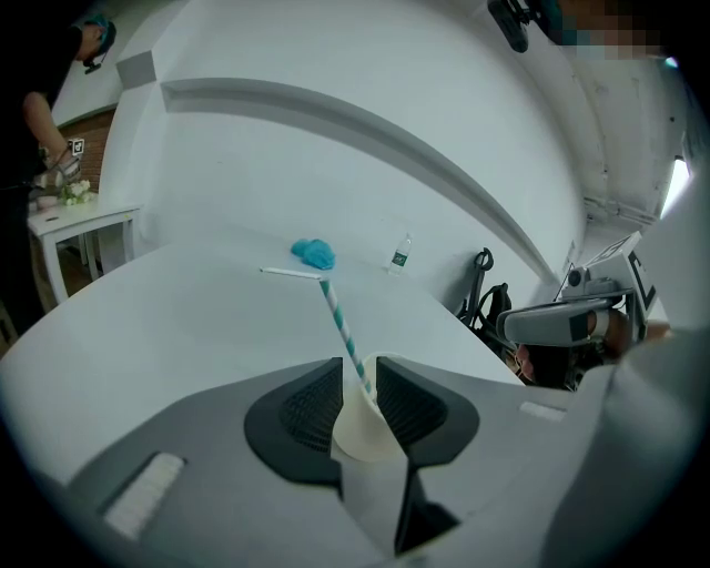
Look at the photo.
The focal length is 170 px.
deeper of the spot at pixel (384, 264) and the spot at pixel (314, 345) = the spot at pixel (384, 264)
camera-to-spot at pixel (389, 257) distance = 1.070 meters
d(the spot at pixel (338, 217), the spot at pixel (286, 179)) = 0.348 meters
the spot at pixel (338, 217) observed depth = 0.894 meters
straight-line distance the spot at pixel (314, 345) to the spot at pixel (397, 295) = 0.403 meters
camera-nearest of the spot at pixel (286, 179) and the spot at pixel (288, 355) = the spot at pixel (288, 355)
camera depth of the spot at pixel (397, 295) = 0.591 meters
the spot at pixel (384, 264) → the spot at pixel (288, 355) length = 0.931 meters
